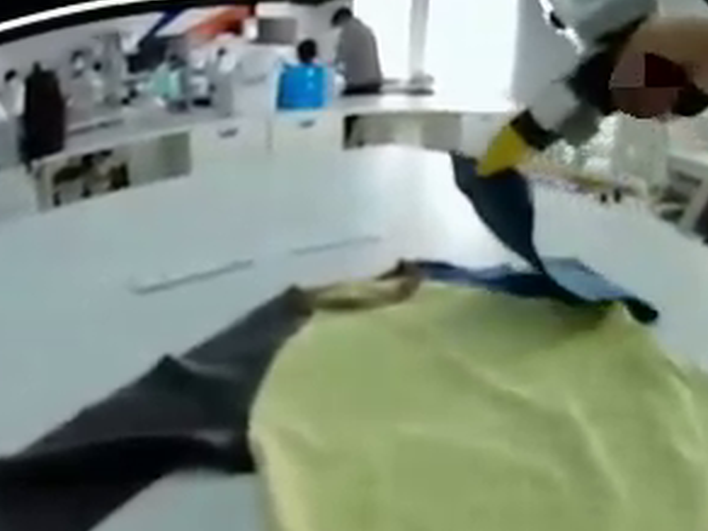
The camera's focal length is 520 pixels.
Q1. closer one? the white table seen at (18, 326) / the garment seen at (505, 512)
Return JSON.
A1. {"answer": "garment"}

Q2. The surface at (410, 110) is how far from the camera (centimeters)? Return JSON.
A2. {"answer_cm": 298.3}

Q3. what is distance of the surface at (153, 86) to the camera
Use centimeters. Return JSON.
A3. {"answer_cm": 545.3}

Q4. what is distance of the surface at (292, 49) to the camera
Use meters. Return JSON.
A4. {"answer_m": 4.888}

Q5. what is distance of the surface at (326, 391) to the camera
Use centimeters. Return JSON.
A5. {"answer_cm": 32.7}

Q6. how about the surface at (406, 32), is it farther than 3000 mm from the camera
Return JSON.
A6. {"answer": true}

